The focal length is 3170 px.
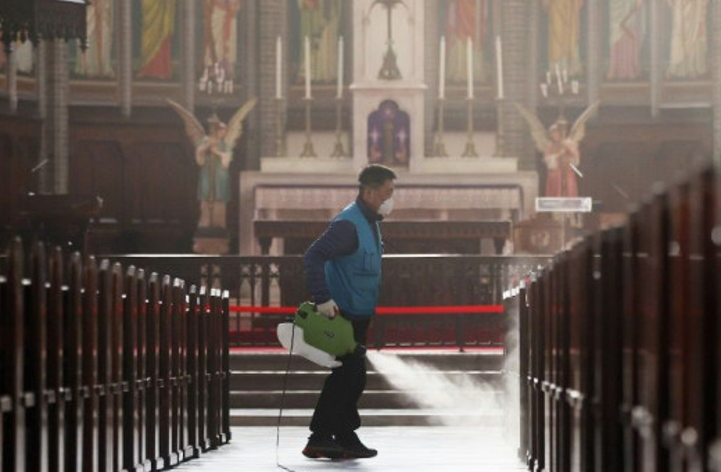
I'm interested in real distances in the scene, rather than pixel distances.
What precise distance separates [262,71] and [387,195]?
28.0 m

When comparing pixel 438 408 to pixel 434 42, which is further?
pixel 434 42

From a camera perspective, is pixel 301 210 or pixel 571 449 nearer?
pixel 571 449

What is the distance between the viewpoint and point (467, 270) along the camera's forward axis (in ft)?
95.3

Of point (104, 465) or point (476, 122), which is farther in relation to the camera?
point (476, 122)

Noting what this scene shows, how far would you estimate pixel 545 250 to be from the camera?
108 ft

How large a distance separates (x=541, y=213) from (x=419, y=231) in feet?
8.49

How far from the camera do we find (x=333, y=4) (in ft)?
152

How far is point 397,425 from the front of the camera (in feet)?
78.9

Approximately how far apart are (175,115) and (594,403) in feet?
112

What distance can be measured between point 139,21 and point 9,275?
112 feet

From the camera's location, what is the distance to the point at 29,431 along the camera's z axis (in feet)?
39.5

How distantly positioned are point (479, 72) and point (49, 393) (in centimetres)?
3387

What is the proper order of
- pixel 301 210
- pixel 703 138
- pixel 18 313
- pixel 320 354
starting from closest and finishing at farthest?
1. pixel 18 313
2. pixel 320 354
3. pixel 301 210
4. pixel 703 138

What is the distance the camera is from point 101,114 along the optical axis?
146 ft

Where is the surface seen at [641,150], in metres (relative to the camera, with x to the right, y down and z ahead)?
(3.93, -1.19, 44.43)

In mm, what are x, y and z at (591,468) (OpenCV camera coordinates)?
(815, 820, 11213)

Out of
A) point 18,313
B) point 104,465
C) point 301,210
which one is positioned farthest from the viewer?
point 301,210

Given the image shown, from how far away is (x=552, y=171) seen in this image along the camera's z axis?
40537 mm

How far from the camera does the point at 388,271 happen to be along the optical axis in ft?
95.4

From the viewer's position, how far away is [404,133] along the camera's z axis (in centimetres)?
3803

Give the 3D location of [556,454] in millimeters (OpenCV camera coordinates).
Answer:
(860, 958, 13927)

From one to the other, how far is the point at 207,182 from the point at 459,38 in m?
5.81
